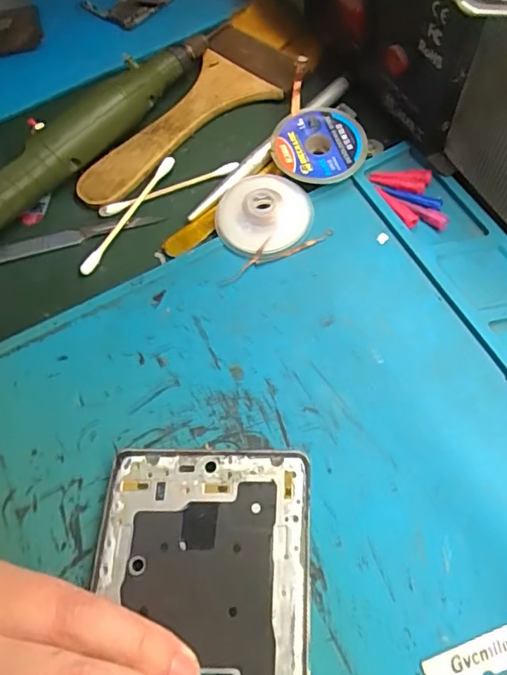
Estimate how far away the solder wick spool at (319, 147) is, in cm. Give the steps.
Edges: (271, 146), (368, 146)
Physical size ~ 4.7 cm
Size in the image = 368 - 271 = 97 px
Focal length ~ 520 px
Distance = focal length * physical size / size in the image = 520 * 4.7 / 97 = 25.2 cm
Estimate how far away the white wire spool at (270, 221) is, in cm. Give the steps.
Edges: (215, 216), (313, 216)
Physical size ~ 4.6 cm
Size in the image = 313 - 215 = 98 px
Distance = focal length * physical size / size in the image = 520 * 4.6 / 98 = 24.4 cm
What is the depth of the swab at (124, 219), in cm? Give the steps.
Edges: (174, 158), (81, 275)
Physical size ~ 7.1 cm
Size in the image = sqrt((174 - 81)**2 + (275 - 158)**2) = 149 px
Distance = focal length * physical size / size in the image = 520 * 7.1 / 149 = 24.8 cm
